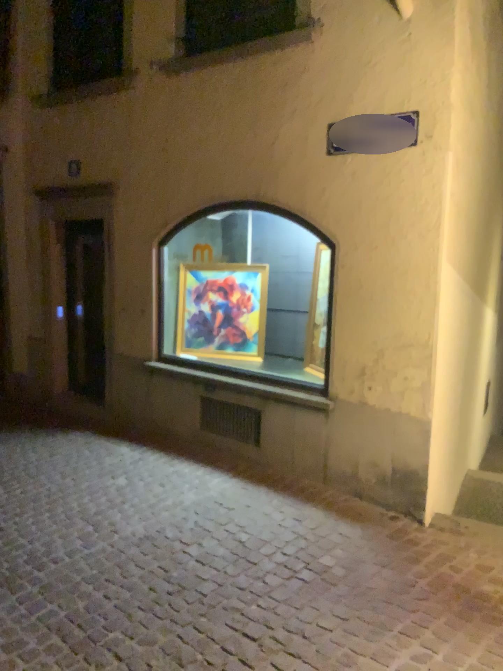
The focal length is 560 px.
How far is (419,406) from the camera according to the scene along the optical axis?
366 centimetres

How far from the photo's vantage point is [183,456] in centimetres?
497

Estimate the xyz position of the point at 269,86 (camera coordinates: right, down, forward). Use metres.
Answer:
(0.15, -1.81, 4.24)

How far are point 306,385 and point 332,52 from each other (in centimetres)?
236

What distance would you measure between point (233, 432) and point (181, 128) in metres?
2.62

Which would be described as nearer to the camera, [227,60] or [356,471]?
[356,471]

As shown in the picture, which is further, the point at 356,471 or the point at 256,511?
the point at 356,471

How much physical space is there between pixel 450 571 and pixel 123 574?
177 centimetres

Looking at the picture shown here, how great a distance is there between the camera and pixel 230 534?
345cm

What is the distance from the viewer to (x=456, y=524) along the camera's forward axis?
3658mm

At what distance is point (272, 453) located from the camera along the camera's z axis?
14.7 feet

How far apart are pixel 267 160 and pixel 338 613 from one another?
3103 millimetres

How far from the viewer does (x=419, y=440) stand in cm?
367

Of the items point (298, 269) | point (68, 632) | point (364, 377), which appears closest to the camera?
point (68, 632)

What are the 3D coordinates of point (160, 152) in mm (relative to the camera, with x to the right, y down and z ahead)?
(-798, -1551, 4973)

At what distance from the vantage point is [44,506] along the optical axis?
3.87 meters

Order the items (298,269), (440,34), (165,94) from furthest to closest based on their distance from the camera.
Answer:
(165,94)
(298,269)
(440,34)

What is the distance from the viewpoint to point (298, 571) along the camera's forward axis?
3.06m

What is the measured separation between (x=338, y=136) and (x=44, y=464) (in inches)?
135

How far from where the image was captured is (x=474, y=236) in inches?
180

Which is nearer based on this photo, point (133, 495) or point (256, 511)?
point (256, 511)

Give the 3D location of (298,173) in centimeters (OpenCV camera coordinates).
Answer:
(35, -113, 412)

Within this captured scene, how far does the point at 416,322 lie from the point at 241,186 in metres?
1.79
